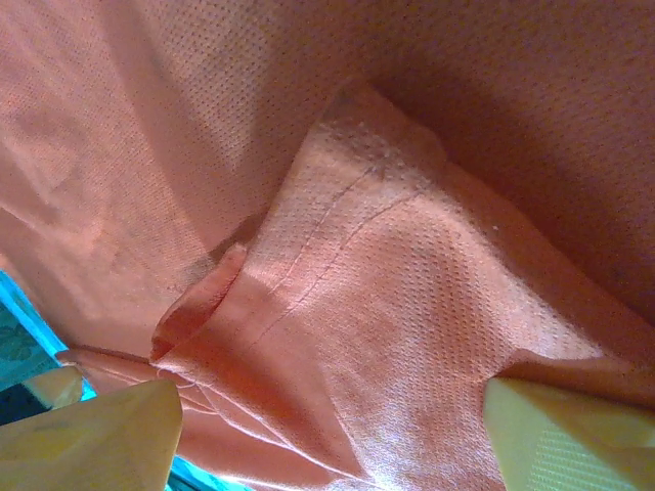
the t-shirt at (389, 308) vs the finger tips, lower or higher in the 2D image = Higher
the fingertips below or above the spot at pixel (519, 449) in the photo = Above
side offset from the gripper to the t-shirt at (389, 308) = Right by 1.2 cm
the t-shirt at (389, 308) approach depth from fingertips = 0.7 cm
